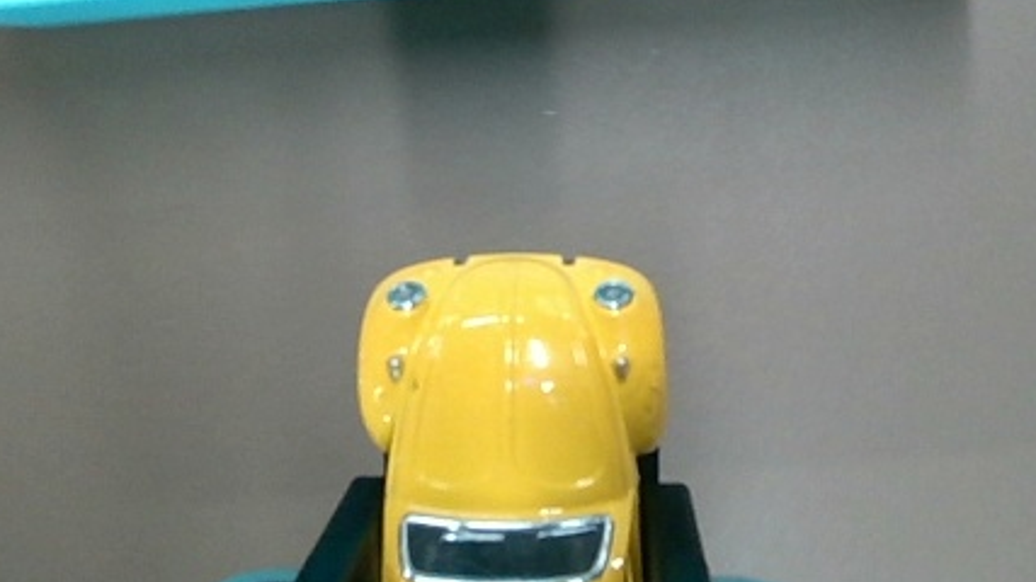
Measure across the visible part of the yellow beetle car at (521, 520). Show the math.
Real size ≈ 3.7 cm
Edge pixels: (384, 520), (636, 520)
Size in pixels = 636 - 384 = 252 px
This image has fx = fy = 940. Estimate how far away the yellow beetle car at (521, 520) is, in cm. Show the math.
Depth = focal length × real size / size in pixels = 940 × 3.7 / 252 = 13.8 cm
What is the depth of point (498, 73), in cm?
30.0
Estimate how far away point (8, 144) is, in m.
0.304
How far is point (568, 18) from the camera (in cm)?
29.8
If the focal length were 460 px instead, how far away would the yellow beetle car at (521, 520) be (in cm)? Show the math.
Depth = focal length × real size / size in pixels = 460 × 3.7 / 252 = 6.8 cm
